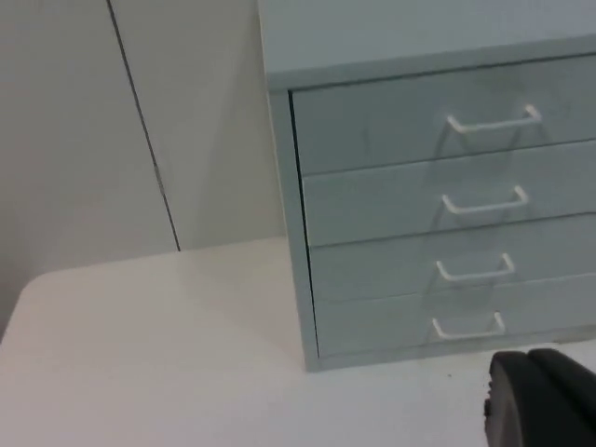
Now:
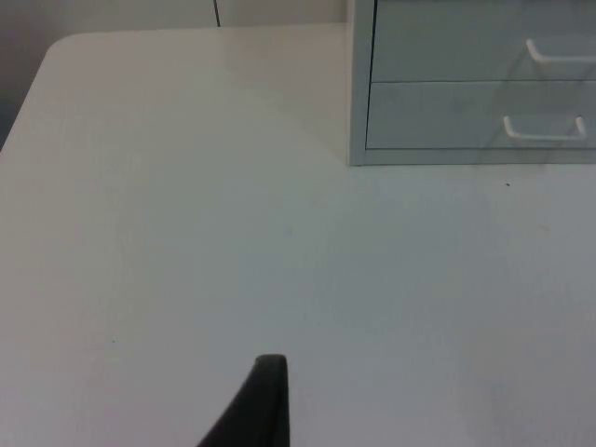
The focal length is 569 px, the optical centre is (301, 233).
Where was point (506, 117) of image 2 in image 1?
[434, 320]
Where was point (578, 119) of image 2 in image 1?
[496, 314]
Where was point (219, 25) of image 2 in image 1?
[179, 250]
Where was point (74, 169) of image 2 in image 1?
[51, 410]
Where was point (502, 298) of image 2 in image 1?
out of view
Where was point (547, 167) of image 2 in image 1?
[480, 354]
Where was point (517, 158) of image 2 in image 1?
[453, 350]
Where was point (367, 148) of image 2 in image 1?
[320, 357]
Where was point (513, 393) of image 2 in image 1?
out of view
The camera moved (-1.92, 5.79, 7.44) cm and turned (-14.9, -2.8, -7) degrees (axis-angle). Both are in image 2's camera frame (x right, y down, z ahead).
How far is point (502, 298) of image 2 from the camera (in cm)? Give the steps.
Same point in image 1: out of view, so can't triangulate
Depth ≈ 46.5 cm
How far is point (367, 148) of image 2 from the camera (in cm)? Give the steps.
Same point in image 1: (320, 357)
Lens distortion: small
Corrected for the turn = (320, 357) rotated by (14.9, 2.8, 7) degrees = (341, 211)
Shift in y = 211 − 148 = 63 px
Pixels from centre = 211 − 233 = -22 px
Depth = (focal length × move down − pixels from centre × move ahead) ÷ shift = (569 × 5.79 − (-22) × 7.44) ÷ 63 = (3294.51 − (-163.68)) ÷ 63 = 3458.19 ÷ 63 = 54.9 cm
